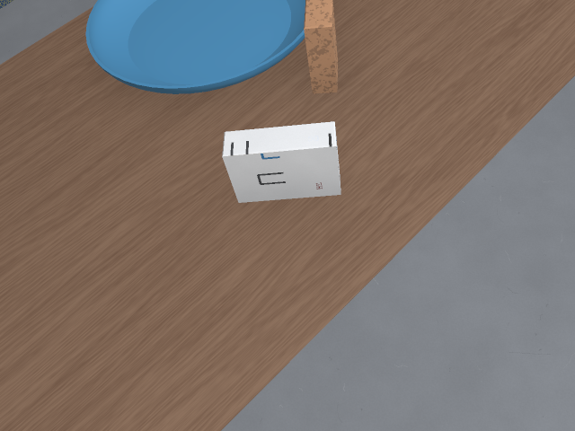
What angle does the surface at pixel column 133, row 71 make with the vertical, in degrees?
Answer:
Roughly 65 deg
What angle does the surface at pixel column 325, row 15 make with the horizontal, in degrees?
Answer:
Roughly 1 deg
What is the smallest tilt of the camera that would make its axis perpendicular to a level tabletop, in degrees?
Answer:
Roughly 35 deg
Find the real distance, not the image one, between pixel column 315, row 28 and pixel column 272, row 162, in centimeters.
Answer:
Roughly 10.3cm
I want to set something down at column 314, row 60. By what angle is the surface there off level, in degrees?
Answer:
Roughly 90 deg
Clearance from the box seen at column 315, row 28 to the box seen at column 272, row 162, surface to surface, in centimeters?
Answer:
Roughly 7.6cm
